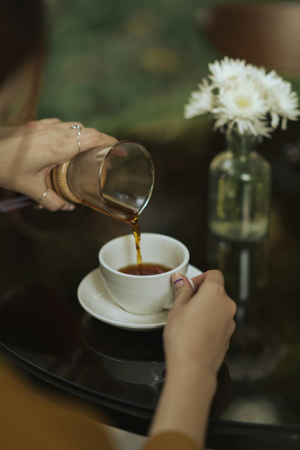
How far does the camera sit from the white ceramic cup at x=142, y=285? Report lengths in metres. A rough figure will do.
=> 0.71 metres
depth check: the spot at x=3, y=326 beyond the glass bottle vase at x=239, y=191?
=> nope
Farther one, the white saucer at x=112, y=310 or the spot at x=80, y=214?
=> the spot at x=80, y=214
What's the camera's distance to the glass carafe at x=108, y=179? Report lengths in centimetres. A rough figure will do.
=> 86 centimetres
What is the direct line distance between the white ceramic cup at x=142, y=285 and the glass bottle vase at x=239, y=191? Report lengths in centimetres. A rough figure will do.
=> 26 centimetres
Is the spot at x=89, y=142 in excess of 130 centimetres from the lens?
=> nope
